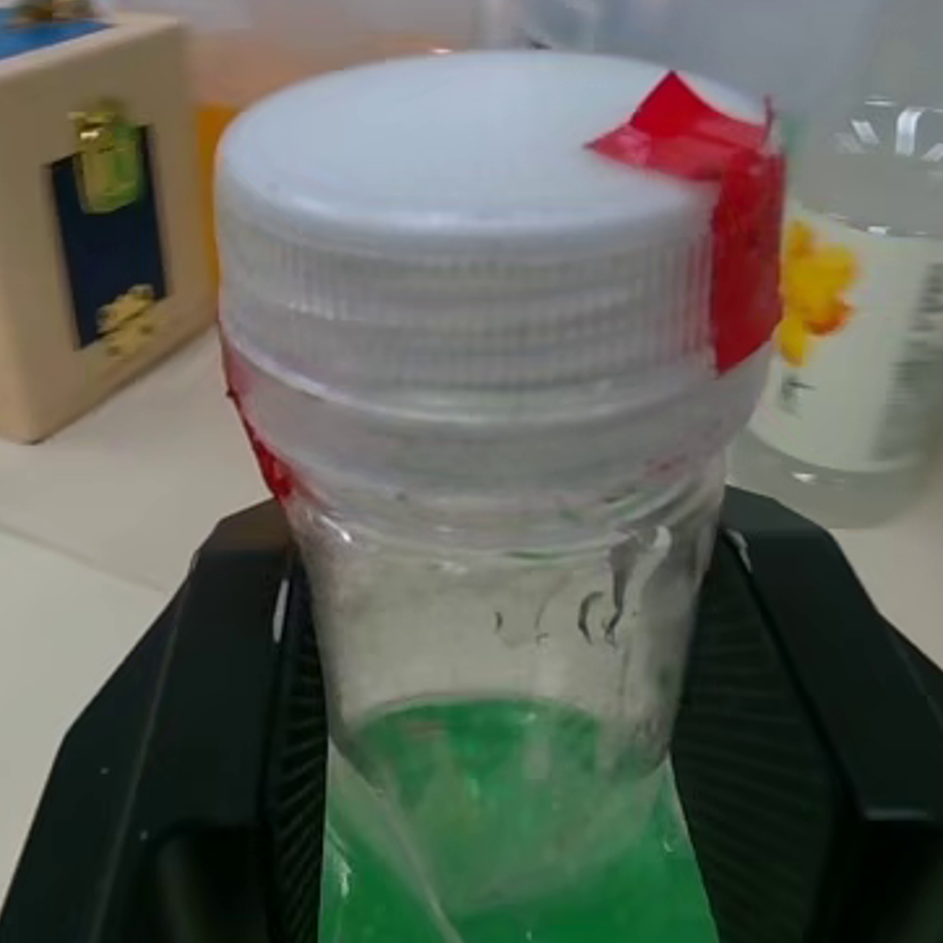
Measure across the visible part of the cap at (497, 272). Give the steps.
Actual span ≈ 3.0 cm
Endpoints: (222, 299), (709, 252)
Span in pixels = √((709 - 222)² + (299 - 252)²) = 489 px
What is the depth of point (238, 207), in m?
0.062
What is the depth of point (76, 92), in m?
0.358
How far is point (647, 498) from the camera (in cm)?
6.5
